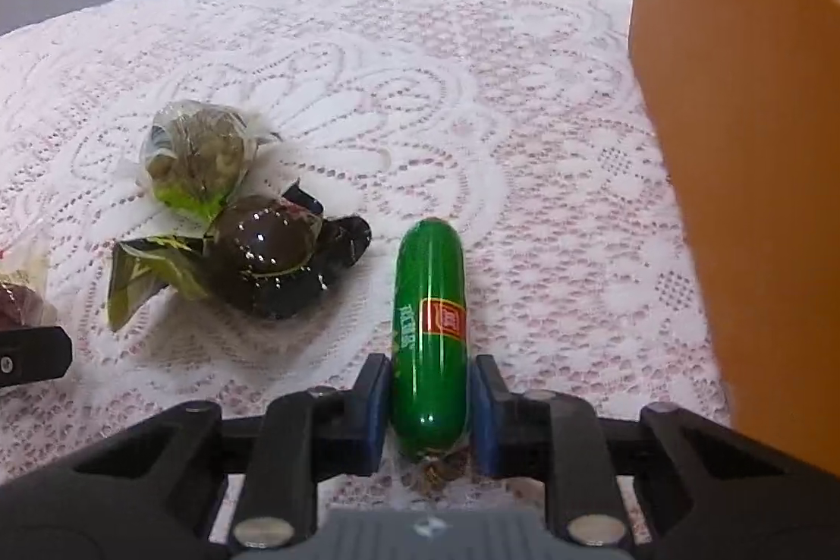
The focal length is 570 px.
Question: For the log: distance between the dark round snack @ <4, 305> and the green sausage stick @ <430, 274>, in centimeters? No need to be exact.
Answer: 15 cm

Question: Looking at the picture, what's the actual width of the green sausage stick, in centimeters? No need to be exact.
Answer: 2 cm

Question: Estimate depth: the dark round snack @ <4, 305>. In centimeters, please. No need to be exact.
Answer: 16 cm

